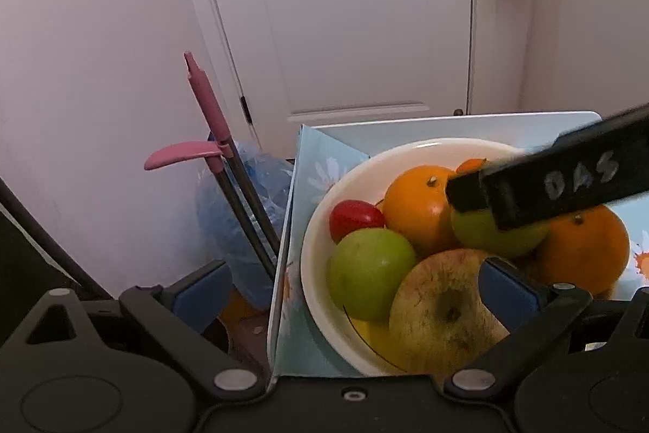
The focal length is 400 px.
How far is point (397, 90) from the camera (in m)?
1.339
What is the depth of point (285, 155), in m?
1.545
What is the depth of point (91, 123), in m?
0.658
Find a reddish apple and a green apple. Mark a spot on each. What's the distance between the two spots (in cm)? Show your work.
Reddish apple: pixel (352, 216), depth ≈ 26.6 cm
Green apple: pixel (370, 262), depth ≈ 22.3 cm
Gap in the image plane ≈ 2.4 cm
Depth gap = 26.6 - 22.3 = 4.3 cm
Distance = √(gap in the image plane² + depth gap²) = √(2.4² + 4.3²) = 4.9 cm
